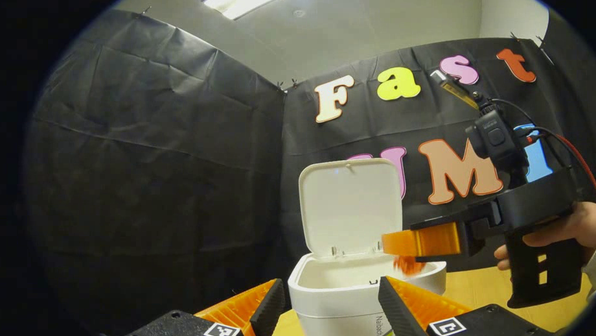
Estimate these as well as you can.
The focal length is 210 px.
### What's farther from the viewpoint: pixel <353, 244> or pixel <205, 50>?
pixel <205, 50>

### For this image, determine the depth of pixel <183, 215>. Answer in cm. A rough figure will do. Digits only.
60

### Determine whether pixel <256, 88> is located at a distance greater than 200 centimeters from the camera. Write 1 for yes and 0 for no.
0

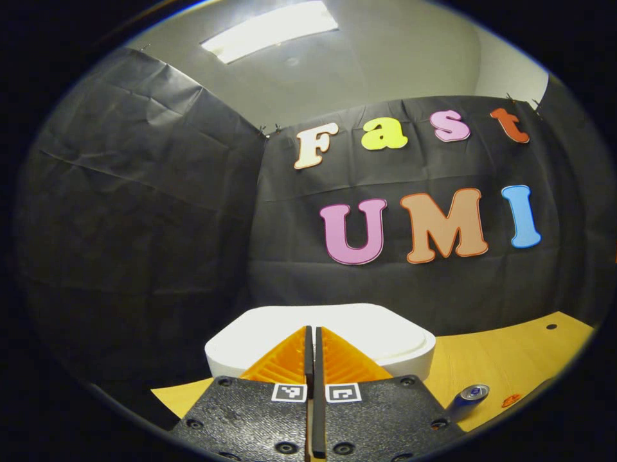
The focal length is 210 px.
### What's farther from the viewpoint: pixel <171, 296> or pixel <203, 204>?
pixel <203, 204>

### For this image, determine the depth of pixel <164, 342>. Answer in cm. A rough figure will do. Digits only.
48

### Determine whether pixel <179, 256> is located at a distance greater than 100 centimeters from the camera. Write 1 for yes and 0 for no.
0

